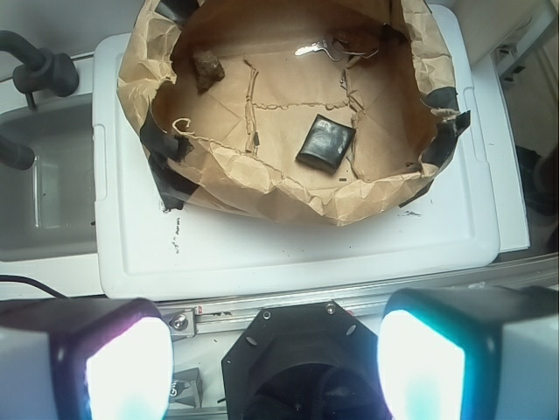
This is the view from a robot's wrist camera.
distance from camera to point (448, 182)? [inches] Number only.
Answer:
11.2
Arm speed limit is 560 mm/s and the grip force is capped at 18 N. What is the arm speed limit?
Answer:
The arm speed limit is 560 mm/s.
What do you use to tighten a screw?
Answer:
A screwdriver.
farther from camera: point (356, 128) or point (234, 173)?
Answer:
point (356, 128)
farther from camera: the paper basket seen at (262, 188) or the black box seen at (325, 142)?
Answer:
black box
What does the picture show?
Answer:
An open brown paper bag with black tape on its rim sits on a white lid beside a sink, holding a small shiny black object and a few other bits, with a gripper at the bottom of the view.
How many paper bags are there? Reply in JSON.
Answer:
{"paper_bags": 1}
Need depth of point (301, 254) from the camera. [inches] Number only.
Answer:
11.2
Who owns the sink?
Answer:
Can't tell from the photo.
